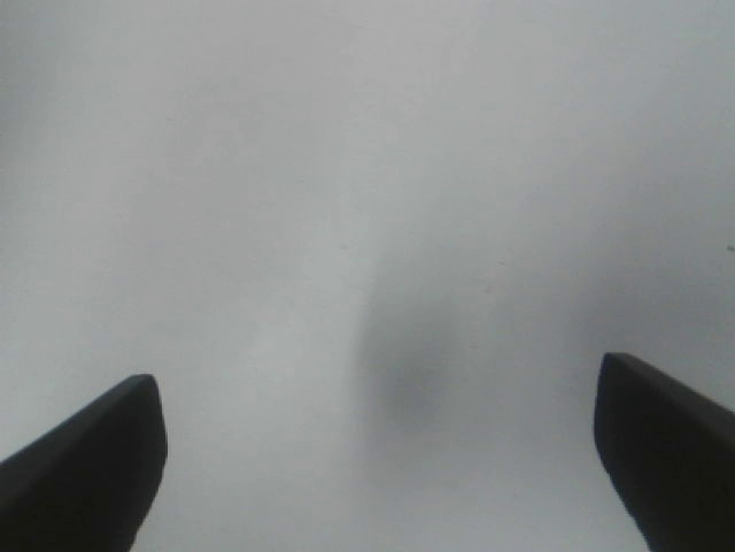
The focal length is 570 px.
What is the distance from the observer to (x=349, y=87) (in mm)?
232

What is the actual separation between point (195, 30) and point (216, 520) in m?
0.20

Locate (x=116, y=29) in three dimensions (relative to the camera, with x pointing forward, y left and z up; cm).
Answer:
(24.8, 10.7, 9.6)

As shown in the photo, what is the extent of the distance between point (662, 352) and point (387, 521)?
11.8 centimetres

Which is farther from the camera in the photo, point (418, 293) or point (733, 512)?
point (418, 293)

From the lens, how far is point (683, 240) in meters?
0.21

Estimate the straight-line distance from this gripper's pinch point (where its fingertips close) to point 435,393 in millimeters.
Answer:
103

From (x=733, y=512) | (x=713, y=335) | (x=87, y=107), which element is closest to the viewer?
(x=733, y=512)

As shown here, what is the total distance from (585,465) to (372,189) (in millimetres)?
129

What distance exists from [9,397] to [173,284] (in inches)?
3.23

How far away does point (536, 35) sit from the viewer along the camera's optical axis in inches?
8.82

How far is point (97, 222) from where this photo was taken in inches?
9.44

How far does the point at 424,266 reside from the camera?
0.729 feet

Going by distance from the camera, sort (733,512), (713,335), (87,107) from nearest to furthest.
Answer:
(733,512)
(713,335)
(87,107)

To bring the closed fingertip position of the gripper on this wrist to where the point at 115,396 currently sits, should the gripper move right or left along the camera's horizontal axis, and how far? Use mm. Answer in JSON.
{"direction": "left", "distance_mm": 45}

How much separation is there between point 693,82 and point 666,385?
0.16 m

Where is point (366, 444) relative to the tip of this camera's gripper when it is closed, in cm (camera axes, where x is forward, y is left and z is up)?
(9.9, 0.1, -4.1)

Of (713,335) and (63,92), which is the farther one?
(63,92)

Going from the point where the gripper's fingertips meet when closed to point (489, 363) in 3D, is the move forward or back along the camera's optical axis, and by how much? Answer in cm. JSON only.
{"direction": "forward", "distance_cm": 9.6}

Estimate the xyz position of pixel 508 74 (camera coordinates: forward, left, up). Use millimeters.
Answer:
(224, -54, 70)

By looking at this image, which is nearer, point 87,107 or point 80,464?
point 80,464

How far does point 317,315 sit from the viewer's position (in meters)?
0.23

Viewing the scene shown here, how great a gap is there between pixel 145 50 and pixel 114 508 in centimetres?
20.2

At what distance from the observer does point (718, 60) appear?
0.21 m

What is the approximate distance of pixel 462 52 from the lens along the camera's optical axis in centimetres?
22.8

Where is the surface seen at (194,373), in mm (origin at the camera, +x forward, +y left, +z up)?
(232, 69, -47)

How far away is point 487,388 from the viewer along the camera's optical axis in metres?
0.22
